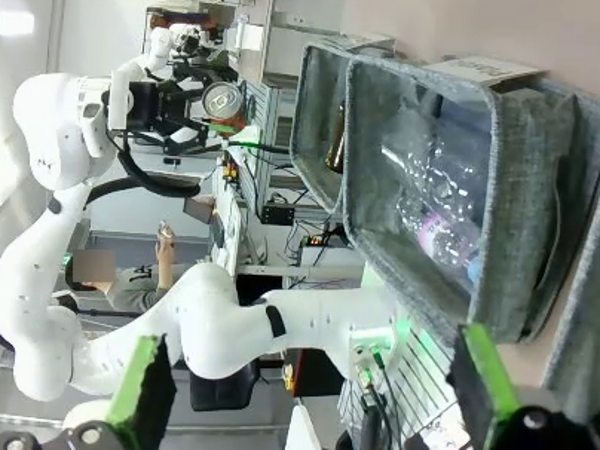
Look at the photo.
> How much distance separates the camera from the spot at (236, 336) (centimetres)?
Approx. 91.8 centimetres
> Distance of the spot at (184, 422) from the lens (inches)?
Approx. 149.8 inches
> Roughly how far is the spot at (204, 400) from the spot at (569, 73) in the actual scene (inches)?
Approx. 122.0 inches
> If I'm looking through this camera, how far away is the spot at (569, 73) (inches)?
Approx. 15.7 inches
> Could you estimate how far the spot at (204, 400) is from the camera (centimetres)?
Approx. 313.5 centimetres
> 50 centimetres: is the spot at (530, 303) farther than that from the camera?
Nope
